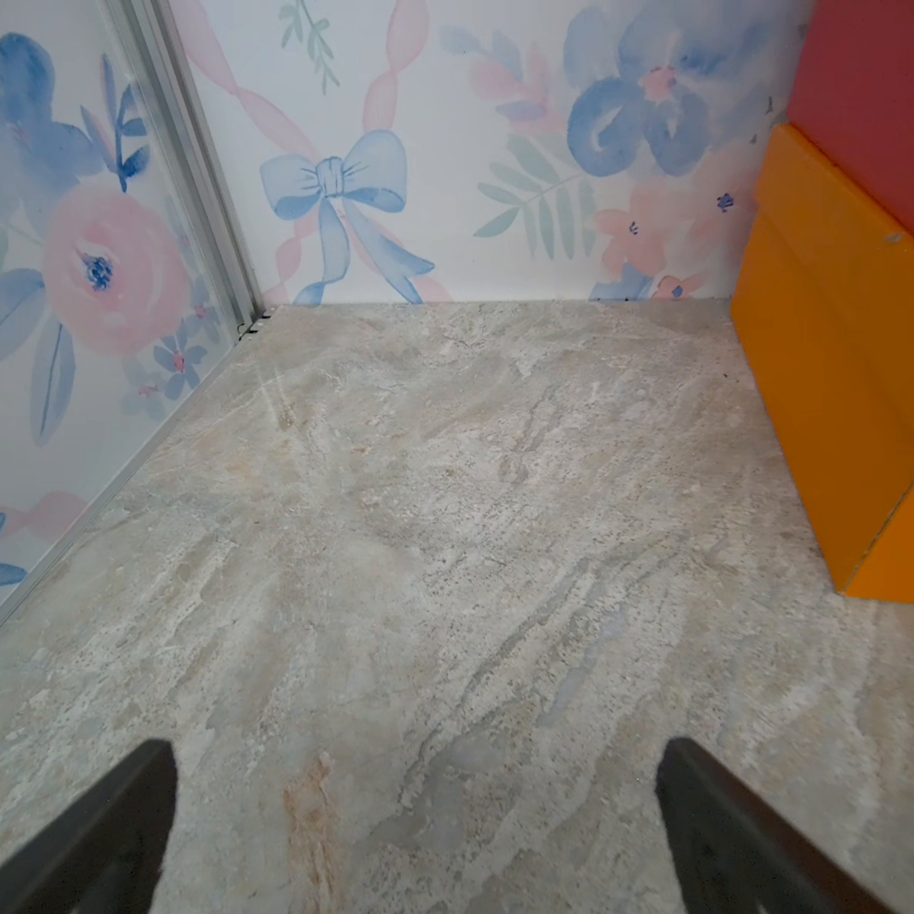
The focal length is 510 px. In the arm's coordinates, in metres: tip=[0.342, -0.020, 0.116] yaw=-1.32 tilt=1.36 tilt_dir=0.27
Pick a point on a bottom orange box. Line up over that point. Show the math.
Bottom orange box: pixel (867, 386)
Where the gripper would land: (462, 912)
Error right in the picture ≈ 0.175 m
Error up in the picture ≈ 0.134 m
Picture right, in the arm's axes = (cos(yaw), sin(yaw)) = (cos(-1.32), sin(-1.32)) = (0.248, -0.969)
Picture up, in the arm's axes = (-sin(yaw), cos(yaw)) = (0.969, 0.248)
Move = error right × picture right + error up × picture up = 0.175 × (0.248, -0.969) + 0.134 × (0.969, 0.248) = (0.173, -0.136) m
Target = tip + move = (0.342, -0.020) + (0.173, -0.136) = (0.515, -0.156) m
Distance to move = √(0.173² + (-0.136)²) = 0.220 m
Lined up to begin with (within 0.02 m)? 0.220 ≥ 0.02, so no
